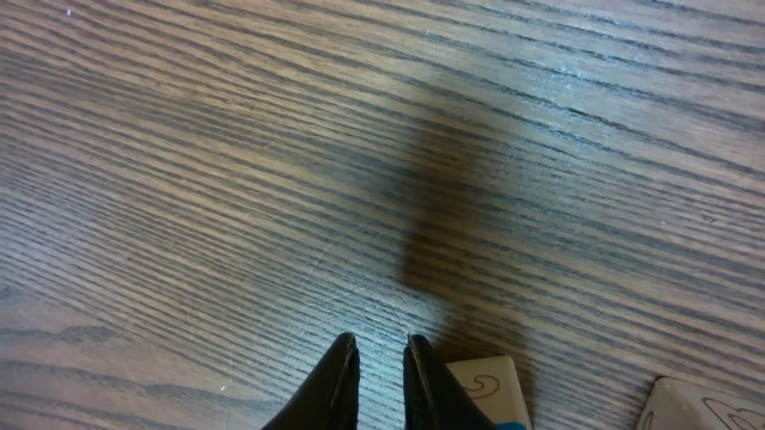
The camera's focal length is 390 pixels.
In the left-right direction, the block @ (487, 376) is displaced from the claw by 30 mm to the right.
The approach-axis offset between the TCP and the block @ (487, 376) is 6 mm.
